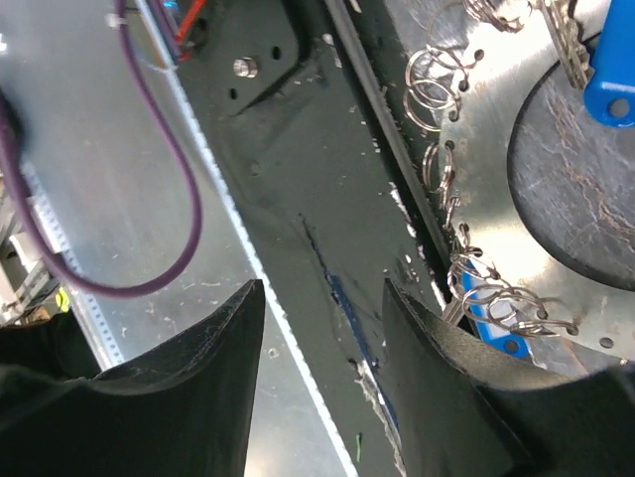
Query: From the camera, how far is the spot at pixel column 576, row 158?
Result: Approximately 14.3 cm.
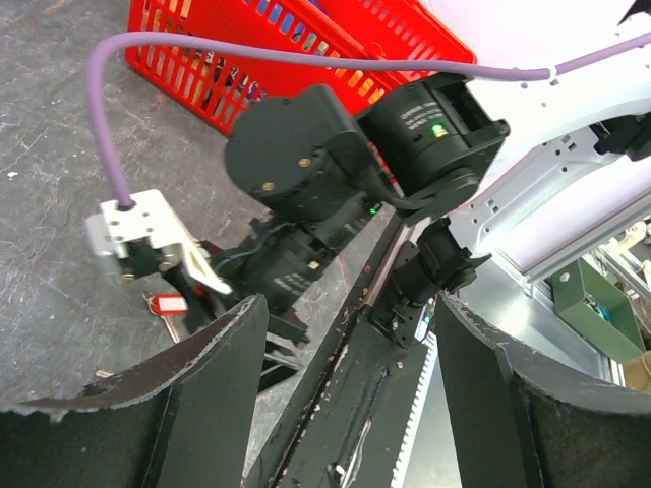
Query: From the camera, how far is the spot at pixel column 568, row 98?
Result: Approximately 29.1 cm.
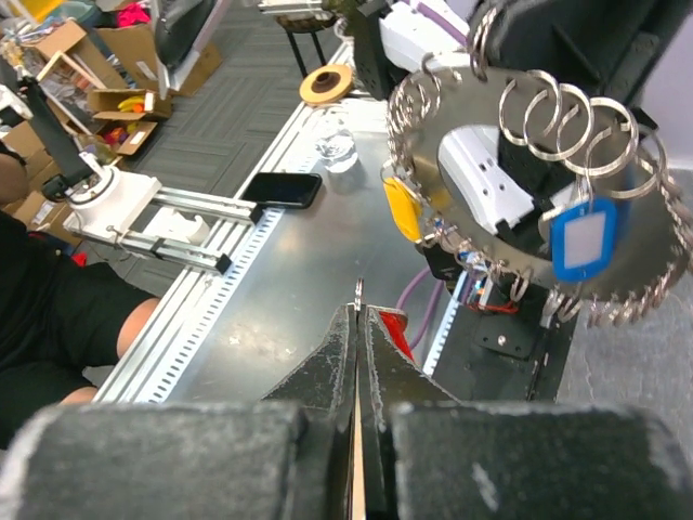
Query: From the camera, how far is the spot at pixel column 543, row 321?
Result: Approximately 57.6 cm.
